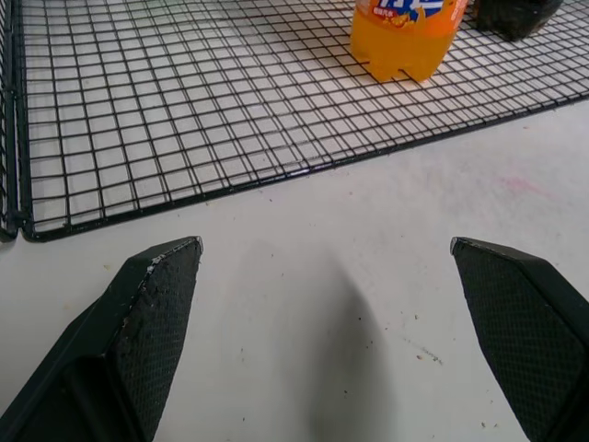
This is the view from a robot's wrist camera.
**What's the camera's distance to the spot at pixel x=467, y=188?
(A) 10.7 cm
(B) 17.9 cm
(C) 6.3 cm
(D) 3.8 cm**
(B)

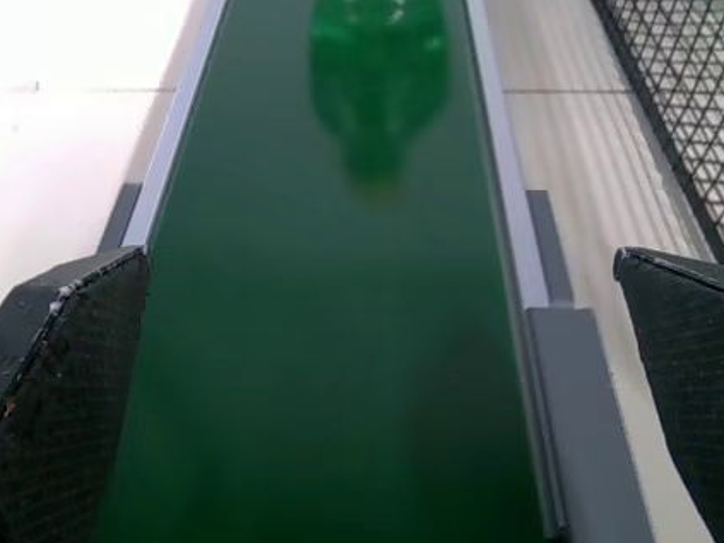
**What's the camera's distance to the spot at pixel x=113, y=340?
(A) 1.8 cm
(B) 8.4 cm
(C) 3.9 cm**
(B)

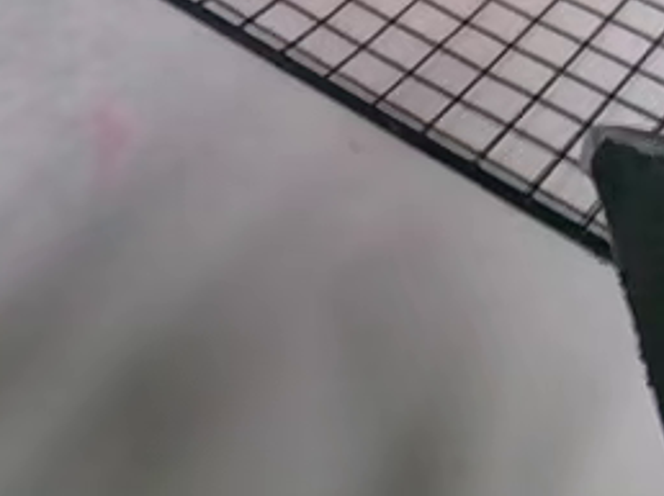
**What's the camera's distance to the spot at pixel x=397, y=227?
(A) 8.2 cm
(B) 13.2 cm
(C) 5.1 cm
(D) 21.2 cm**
(D)

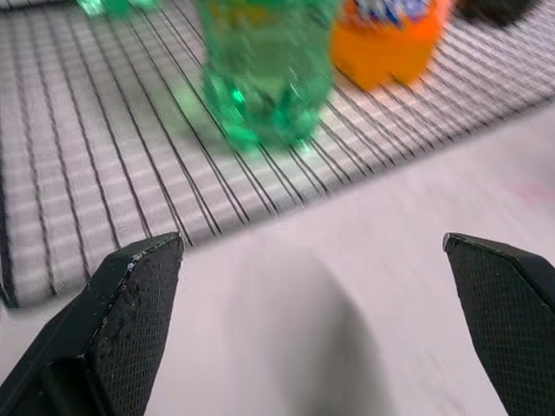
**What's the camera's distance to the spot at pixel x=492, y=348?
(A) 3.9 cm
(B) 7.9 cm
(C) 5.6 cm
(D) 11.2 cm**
(B)

